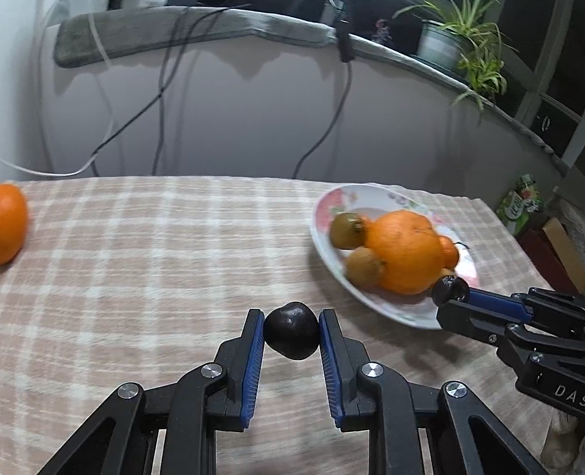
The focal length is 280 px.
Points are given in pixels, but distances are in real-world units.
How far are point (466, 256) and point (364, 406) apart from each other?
248 millimetres

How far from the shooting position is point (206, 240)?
23.0cm

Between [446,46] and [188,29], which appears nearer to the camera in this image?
[188,29]

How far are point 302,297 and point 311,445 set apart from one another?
11.1 centimetres

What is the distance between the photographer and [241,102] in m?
0.393

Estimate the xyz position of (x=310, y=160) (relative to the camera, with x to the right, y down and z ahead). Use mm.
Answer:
(32, -142, 500)

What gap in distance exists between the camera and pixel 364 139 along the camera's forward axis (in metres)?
0.488

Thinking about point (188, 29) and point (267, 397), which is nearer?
point (267, 397)

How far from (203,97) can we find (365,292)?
0.361 meters

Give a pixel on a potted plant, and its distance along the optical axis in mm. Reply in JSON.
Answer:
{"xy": [456, 36], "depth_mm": 387}

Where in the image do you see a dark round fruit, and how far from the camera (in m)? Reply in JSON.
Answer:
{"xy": [292, 329], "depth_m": 0.109}

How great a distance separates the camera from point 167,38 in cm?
28.3

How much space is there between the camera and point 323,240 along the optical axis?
0.219 metres

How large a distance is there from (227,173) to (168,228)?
0.271 meters

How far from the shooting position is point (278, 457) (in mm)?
119

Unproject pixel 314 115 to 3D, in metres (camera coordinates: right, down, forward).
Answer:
(0.036, -0.205, 0.436)

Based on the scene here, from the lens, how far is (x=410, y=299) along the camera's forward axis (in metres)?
0.224

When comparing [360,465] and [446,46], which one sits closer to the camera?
[360,465]

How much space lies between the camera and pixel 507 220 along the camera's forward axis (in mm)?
692

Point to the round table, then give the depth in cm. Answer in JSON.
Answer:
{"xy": [139, 263], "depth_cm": 19.5}
